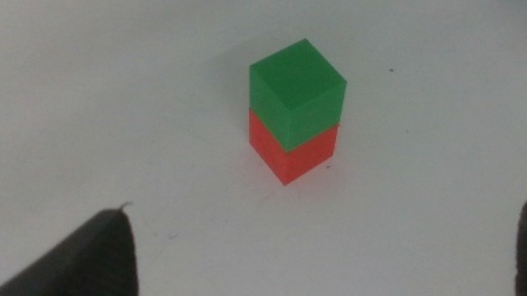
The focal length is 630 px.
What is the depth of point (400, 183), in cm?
51.3
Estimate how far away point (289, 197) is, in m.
0.501
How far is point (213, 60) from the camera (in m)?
0.599
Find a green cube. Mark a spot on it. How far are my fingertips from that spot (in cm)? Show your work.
Where the fingertips would meet: at (324, 253), depth ≈ 11.9 cm
Green cube: at (296, 83), depth ≈ 43.6 cm
Ahead = object depth - fingertip depth = 43.6 - 11.9 = 31.7 cm
Right of the fingertips ≈ -0.9 cm
Down from the fingertips ≈ -3.6 cm
Distance = sqrt(ahead^2 + right^2 + down^2) = sqrt(31.7^2 + (-0.9)^2 + (-3.6)^2) = 31.9 cm
